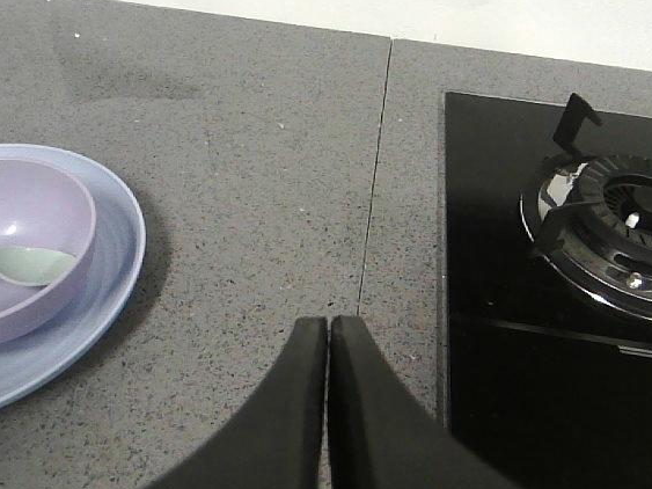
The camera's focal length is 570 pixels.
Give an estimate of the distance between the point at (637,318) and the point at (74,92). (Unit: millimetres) About 503mm.
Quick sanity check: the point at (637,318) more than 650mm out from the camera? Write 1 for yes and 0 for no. 0
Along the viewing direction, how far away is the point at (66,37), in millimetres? About 598mm.
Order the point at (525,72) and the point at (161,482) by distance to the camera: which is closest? The point at (161,482).
